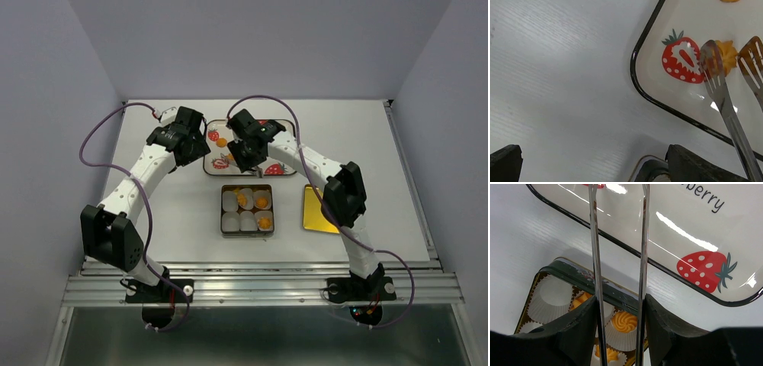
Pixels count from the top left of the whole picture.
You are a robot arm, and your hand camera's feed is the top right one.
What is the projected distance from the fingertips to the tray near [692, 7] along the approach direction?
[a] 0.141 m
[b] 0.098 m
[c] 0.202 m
[c] 0.202 m
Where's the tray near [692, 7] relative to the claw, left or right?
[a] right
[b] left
[a] right
